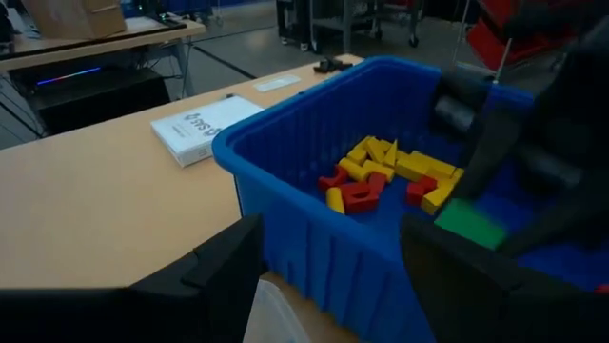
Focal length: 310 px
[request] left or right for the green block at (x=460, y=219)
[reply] I'd say right.
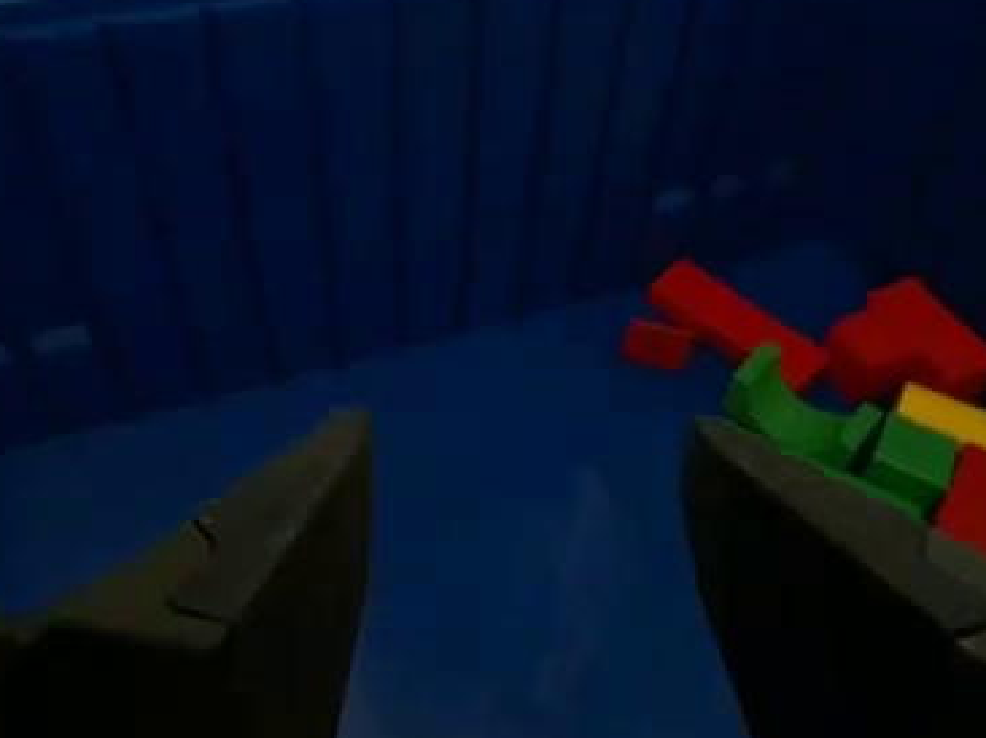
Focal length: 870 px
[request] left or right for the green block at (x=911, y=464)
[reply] I'd say right.
